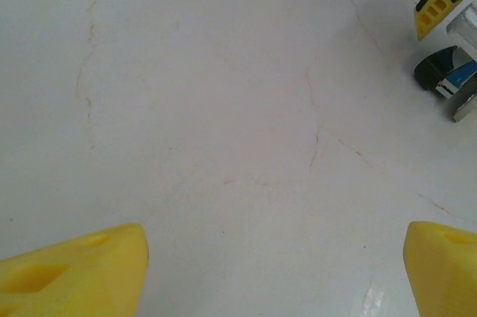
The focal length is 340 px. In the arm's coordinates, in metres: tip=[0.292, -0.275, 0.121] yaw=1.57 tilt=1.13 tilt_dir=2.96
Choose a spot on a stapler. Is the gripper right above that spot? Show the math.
Stapler: at (457, 78)
Where the gripper would land: (205, 299)
Gap right in the image ≈ 0.204 m
Gap up in the image ≈ 0.183 m
Image right, in the arm's axes = (cos(yaw), sin(yaw)) = (cos(1.57), sin(1.57)) = (0.001, 1.000)
Image up, in the arm's axes = (-sin(yaw), cos(yaw)) = (-1.000, 0.001)
Move = gap right · image right + gap up · image up = 0.204 · (0.001, 1.000) + 0.183 · (-1.000, 0.001) = (-0.183, 0.204) m
Target = tip + move = (0.292, -0.275) + (-0.183, 0.204) = (0.109, -0.071) m
Distance to move = √((-0.183)² + 0.204²) = 0.274 m
Lined up (within 0.02 m)? 0.274 ≥ 0.02, so no
